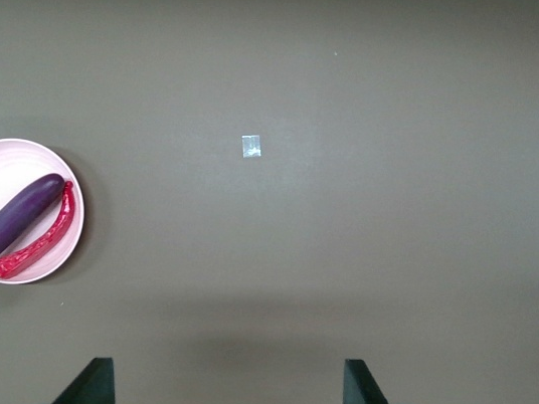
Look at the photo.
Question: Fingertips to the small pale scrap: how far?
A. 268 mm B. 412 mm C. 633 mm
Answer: B

